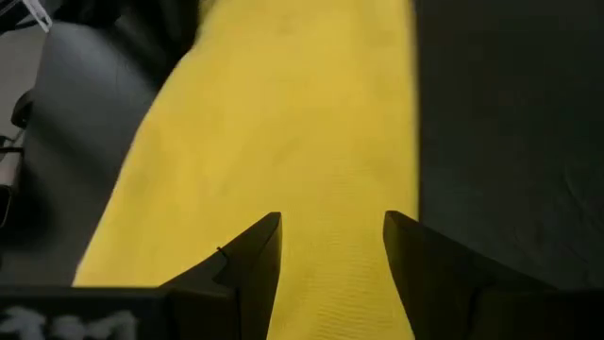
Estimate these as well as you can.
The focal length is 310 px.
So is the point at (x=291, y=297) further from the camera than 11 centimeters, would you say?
Yes.

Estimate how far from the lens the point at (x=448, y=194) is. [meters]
0.143 meters.

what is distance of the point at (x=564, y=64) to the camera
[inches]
Approximately 5.8 inches.

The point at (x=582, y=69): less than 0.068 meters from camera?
No.

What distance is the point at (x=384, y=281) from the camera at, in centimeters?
Looks like 13.9 centimeters.

